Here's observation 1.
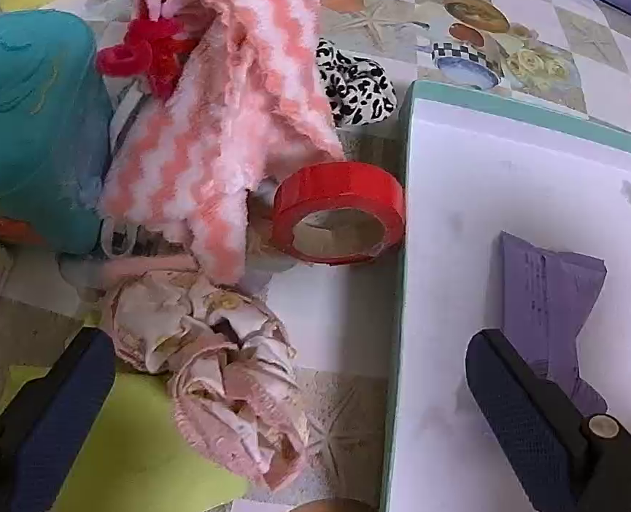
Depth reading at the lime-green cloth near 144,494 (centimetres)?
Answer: About 14.2 cm
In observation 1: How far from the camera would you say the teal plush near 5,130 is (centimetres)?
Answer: About 11.4 cm
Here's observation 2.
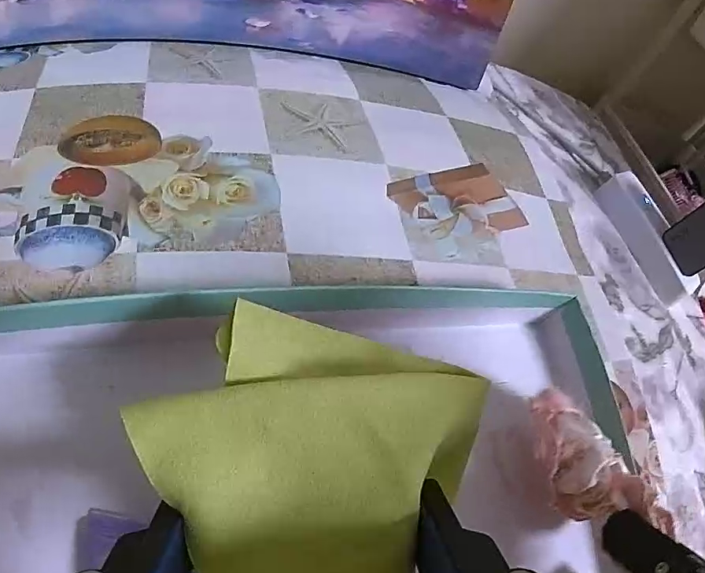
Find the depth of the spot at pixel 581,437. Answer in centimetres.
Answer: About 17.3 cm
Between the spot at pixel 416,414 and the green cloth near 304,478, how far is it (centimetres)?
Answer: About 3.1 cm
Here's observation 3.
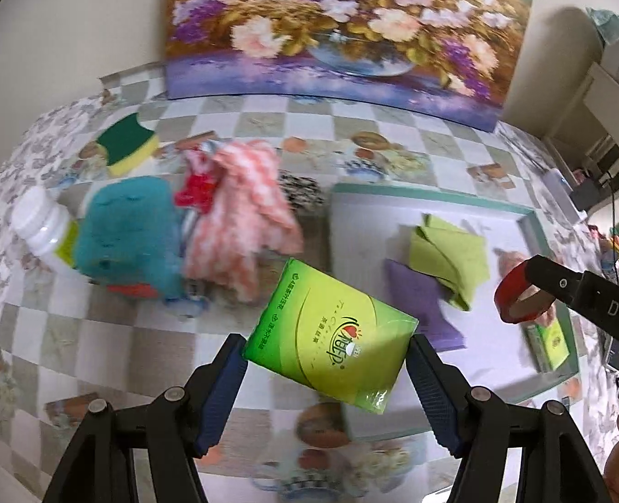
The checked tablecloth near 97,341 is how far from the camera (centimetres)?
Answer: About 20.3 cm
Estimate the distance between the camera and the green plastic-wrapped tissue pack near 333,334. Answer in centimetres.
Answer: About 10.5 cm
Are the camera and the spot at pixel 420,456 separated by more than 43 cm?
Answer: No
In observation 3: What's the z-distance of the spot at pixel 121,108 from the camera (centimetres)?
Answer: About 37.6 cm
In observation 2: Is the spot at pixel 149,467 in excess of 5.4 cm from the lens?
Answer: Yes
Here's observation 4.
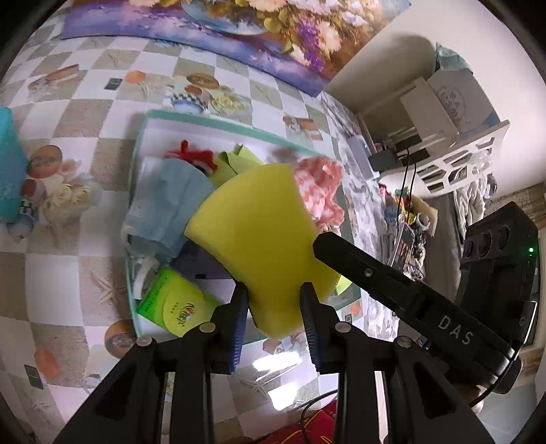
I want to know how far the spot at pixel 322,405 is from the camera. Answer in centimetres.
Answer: About 23.8 cm
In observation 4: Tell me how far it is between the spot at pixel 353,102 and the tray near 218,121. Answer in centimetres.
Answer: About 55.3 cm
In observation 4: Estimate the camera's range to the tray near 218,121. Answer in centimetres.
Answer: About 20.8 cm
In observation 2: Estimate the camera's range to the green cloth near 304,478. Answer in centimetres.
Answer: About 9.5 cm
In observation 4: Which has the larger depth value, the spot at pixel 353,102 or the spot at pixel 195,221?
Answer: The spot at pixel 353,102
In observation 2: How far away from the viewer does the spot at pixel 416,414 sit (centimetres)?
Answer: About 10.9 cm
